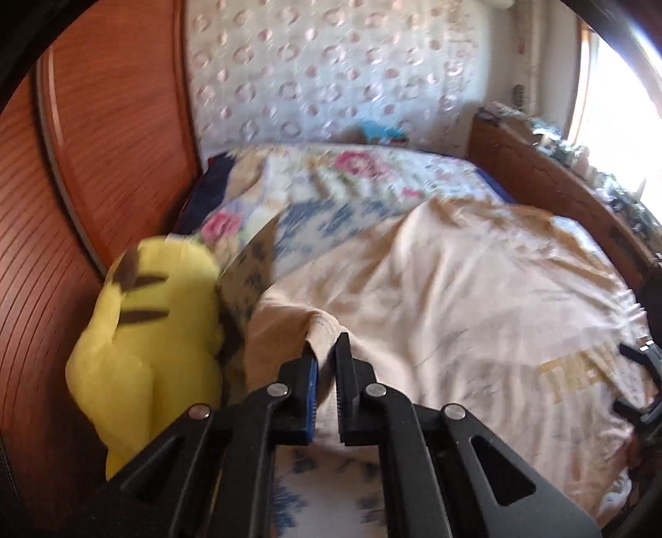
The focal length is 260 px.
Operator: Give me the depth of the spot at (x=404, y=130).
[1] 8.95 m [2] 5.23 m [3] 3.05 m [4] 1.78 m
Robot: 4
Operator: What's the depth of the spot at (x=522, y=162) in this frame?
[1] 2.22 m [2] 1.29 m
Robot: 2
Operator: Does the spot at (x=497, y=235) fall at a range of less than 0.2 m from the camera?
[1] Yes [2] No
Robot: 2
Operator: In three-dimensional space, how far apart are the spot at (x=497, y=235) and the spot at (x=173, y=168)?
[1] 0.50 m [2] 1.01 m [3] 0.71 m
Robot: 2
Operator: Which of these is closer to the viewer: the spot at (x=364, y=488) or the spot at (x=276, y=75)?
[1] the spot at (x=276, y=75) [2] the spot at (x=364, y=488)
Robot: 2
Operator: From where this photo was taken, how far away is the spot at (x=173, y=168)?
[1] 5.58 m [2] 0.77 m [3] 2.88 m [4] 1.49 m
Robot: 2
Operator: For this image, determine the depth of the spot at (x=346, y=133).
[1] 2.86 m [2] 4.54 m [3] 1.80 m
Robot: 3
